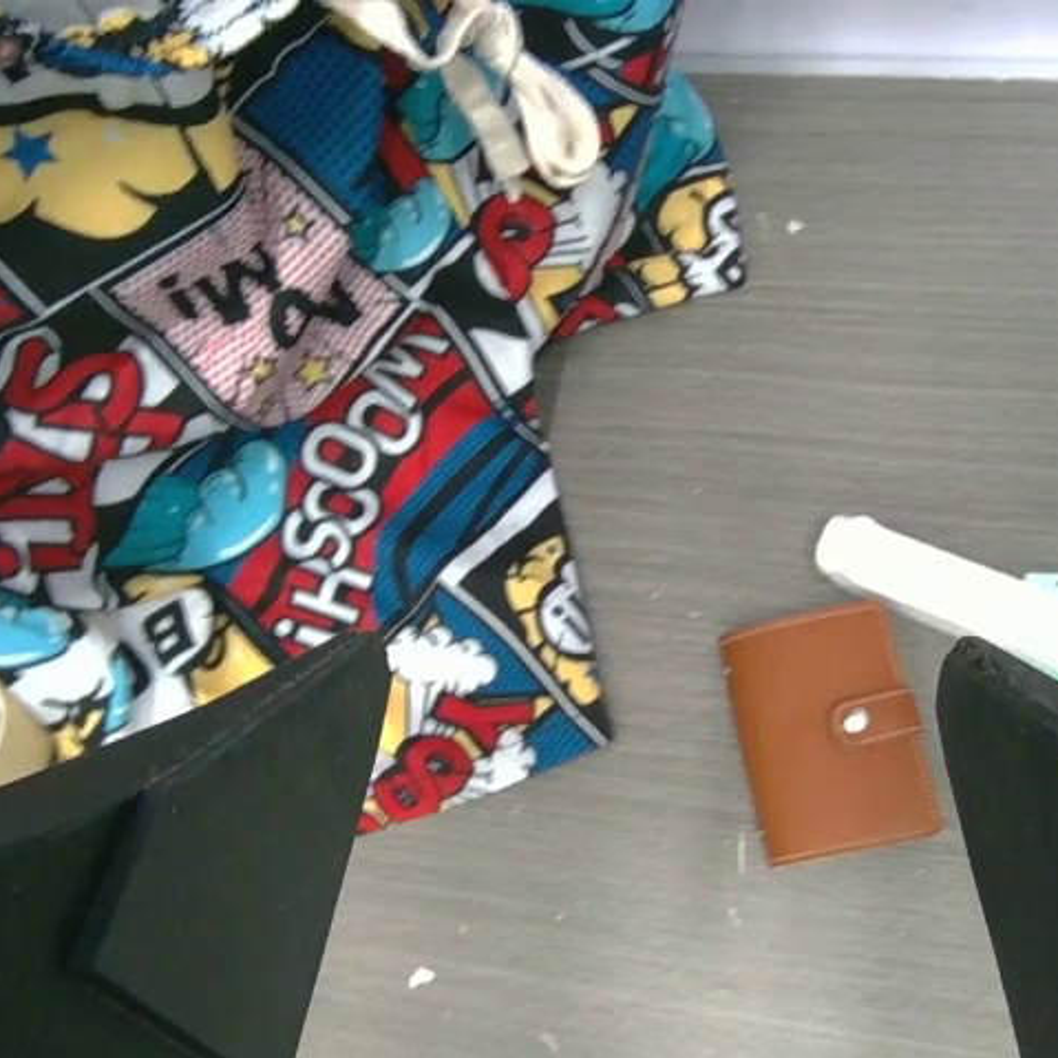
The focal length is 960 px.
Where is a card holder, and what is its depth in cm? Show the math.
Position in the image: (824, 707)
Endpoints: (806, 615), (855, 848)
Apparent size = √((855 - 806)² + (848 - 615)²) = 238 px
True size ≈ 10.2 cm
Depth = focal length · true size / apparent size = 960 · 10.2 / 238 = 41.1 cm
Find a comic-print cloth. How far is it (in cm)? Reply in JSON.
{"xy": [160, 299], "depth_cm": 33.3}
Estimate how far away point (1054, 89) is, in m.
0.529
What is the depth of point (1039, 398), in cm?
47.3
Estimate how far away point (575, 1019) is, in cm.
40.9
